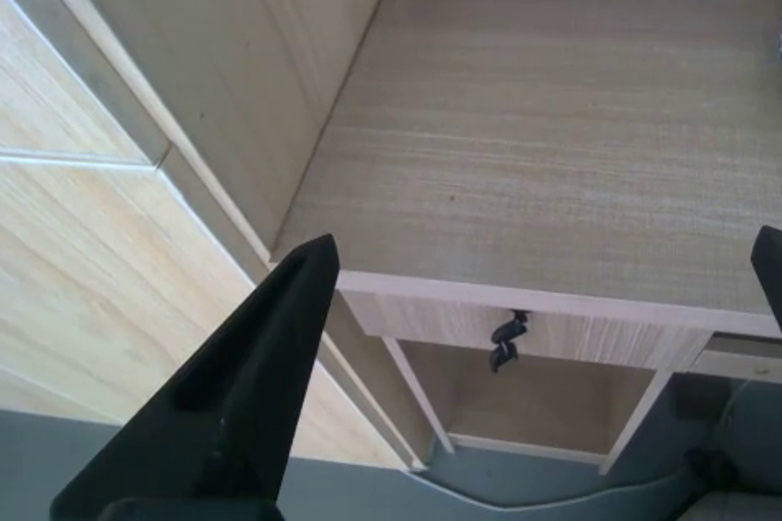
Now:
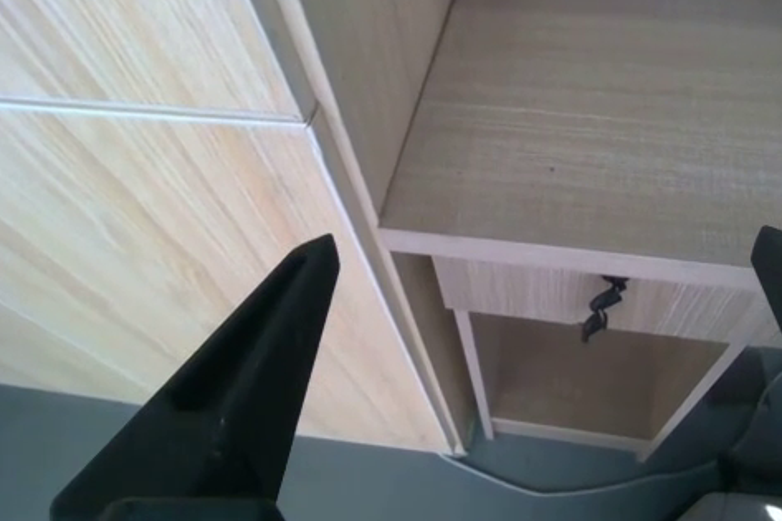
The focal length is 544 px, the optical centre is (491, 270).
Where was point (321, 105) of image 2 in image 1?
[175, 145]
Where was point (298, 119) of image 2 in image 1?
[146, 162]
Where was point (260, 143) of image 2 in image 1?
[117, 184]
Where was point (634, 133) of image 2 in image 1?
[540, 158]
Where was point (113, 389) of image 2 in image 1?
[59, 409]
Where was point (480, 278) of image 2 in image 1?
[389, 307]
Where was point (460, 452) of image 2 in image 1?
[419, 466]
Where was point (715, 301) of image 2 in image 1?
[626, 330]
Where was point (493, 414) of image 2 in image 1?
[450, 430]
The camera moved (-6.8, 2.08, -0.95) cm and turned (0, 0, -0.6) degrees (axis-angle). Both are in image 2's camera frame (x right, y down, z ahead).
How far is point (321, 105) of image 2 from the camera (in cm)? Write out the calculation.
Match in image 1: (175, 145)
Lens distortion: small
Corrected for the turn = (175, 145) rotated by (0, 0, 0.6) degrees = (176, 142)
Disparity in x = 176 − 321 = -145 px
Pixels from centre = 176 − 491 = -315 px
Depth = (focal length × move right − pixels from centre × move ahead) ÷ disparity = (544 × (-6.8) − (-315) × (-0.95)) ÷ (-145) = (-3699.2 − 299.25) ÷ (-145) = -3998.45 ÷ (-145) = 27.6 cm
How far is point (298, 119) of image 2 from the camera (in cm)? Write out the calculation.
Match in image 1: (146, 162)
Lens distortion: small
Corrected for the turn = (146, 162) rotated by (0, 0, 0.6) degrees = (147, 158)
Disparity in x = 147 − 298 = -151 px
Pixels from centre = 147 − 491 = -344 px
Depth = (focal length × move right − pixels from centre × move ahead) ÷ disparity = (544 × (-6.8) − (-344) × (-0.95)) ÷ (-151) = (-3699.2 − 326.8) ÷ (-151) = -4026 ÷ (-151) = 26.7 cm
